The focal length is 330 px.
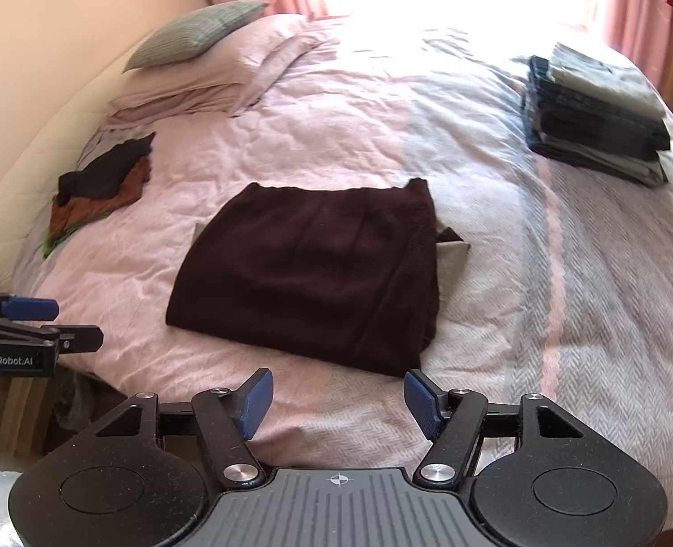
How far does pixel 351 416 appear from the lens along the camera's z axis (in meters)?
0.342

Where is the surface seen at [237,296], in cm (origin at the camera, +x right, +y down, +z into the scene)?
(-13.5, 3.0, 43.7)

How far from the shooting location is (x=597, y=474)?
0.140 feet

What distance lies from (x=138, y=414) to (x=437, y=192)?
0.487 m

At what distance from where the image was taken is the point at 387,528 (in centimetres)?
4.1

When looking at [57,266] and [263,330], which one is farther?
[57,266]

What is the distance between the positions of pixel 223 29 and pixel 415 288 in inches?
38.11

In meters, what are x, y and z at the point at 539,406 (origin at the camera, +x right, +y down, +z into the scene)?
(0.057, 0.036, 0.074)

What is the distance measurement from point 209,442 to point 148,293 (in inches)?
21.10

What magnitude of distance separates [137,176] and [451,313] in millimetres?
817

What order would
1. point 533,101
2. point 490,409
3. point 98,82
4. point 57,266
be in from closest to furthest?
1. point 490,409
2. point 533,101
3. point 57,266
4. point 98,82

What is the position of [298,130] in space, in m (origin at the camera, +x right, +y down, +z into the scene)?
(-0.081, -0.305, 0.661)

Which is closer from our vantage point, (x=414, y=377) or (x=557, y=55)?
(x=414, y=377)

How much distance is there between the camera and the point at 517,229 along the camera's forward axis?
417mm

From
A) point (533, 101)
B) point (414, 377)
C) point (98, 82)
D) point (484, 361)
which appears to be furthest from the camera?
point (98, 82)

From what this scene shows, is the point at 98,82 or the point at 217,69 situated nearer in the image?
the point at 217,69

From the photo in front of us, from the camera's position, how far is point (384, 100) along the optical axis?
26.59 inches

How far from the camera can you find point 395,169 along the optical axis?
551 millimetres

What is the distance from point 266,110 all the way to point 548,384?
83.3 cm

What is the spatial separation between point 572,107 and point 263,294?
598 millimetres

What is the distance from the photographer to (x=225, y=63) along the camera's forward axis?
73.8 cm

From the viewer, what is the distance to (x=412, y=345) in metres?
0.344

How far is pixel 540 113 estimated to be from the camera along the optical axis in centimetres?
46.2
